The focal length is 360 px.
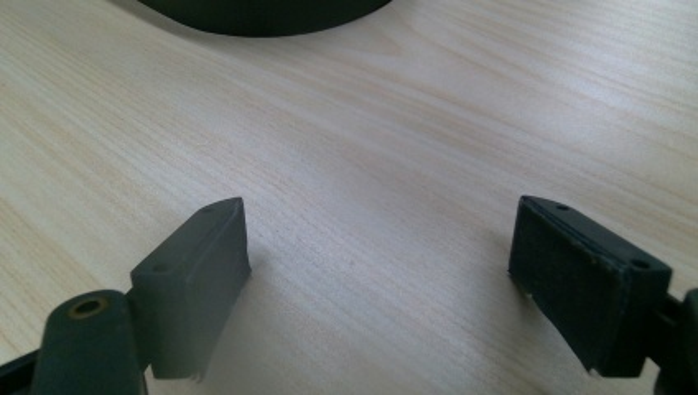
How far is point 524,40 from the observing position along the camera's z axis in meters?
0.18

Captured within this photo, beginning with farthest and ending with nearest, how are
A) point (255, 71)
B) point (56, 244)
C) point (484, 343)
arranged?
point (255, 71)
point (56, 244)
point (484, 343)

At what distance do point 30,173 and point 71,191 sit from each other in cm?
2.3

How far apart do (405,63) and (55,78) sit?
0.18 metres

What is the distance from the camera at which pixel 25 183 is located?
0.15m

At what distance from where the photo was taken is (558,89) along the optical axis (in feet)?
0.55

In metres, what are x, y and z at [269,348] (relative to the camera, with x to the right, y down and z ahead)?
(-0.026, 0.049, 0.117)

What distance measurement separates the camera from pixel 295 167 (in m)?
0.15

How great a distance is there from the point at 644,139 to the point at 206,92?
19.8 centimetres

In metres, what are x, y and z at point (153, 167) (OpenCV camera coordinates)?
(-0.083, -0.013, 0.153)

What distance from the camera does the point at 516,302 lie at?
0.12 metres

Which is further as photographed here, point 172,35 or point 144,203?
point 172,35

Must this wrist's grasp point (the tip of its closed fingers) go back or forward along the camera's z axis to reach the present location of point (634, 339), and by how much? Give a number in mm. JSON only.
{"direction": "back", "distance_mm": 45}

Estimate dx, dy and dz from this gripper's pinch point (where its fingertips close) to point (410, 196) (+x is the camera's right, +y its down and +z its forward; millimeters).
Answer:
(16, -7, 30)

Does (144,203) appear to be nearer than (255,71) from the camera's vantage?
Yes

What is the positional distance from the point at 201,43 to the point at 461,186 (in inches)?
6.04

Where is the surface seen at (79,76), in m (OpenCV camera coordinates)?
(-0.137, -0.061, 0.181)

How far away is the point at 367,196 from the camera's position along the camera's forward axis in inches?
5.61

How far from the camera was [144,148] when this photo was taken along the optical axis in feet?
0.52

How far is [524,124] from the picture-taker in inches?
6.20

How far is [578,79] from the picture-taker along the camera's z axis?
0.17 meters

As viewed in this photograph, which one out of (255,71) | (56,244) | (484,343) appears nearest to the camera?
(484,343)

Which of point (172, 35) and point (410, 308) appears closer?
point (410, 308)

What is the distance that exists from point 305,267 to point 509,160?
94 mm

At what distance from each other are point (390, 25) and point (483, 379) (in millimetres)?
171

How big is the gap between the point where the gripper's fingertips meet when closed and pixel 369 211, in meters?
0.03

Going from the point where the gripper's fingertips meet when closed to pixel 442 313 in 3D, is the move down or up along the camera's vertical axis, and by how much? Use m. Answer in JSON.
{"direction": "down", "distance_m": 0.033}
